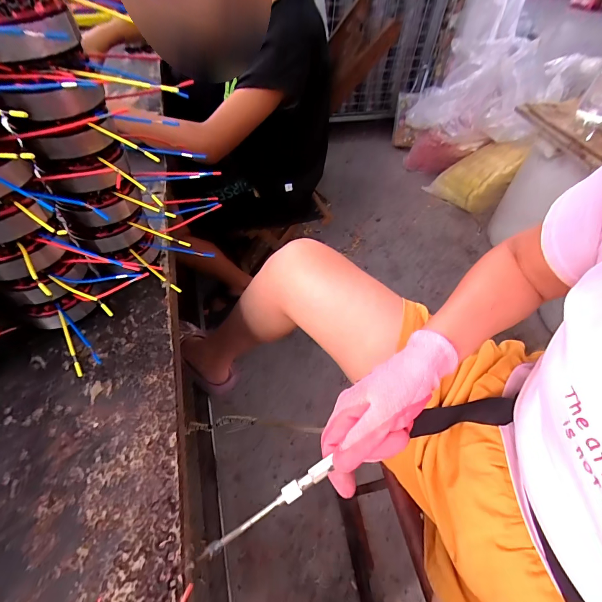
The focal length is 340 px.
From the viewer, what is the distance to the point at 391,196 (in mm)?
1456

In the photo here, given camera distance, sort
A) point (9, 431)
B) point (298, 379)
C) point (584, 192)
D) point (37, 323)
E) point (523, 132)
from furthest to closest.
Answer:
1. point (523, 132)
2. point (298, 379)
3. point (37, 323)
4. point (9, 431)
5. point (584, 192)

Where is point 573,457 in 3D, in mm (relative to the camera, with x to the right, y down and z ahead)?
(166, 95, 204)

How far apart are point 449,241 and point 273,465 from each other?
3.411ft

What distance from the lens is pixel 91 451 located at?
311 millimetres

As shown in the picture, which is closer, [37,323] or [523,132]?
[37,323]

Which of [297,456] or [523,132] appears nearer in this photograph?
[297,456]

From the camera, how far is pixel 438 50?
59.29 inches

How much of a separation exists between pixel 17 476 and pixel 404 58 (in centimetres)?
184.5

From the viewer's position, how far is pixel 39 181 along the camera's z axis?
31.1 centimetres

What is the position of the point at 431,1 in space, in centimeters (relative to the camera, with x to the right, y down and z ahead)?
(53.1, -121.6, 136.3)

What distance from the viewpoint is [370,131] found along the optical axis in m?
1.680

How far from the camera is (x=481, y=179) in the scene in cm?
132.7

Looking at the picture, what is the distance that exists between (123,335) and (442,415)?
37.5 centimetres

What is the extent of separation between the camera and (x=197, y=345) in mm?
725

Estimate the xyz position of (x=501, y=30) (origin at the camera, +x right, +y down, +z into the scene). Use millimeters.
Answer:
(881, -1188, 1476)

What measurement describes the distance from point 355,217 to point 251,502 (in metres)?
1.054

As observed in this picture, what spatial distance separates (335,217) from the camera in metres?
1.336

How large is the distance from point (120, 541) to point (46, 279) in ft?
0.846

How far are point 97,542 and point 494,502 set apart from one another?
1.115 ft

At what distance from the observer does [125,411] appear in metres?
0.334

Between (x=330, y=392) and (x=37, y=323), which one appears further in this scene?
(x=330, y=392)

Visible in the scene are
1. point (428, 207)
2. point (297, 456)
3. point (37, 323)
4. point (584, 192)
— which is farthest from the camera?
point (428, 207)
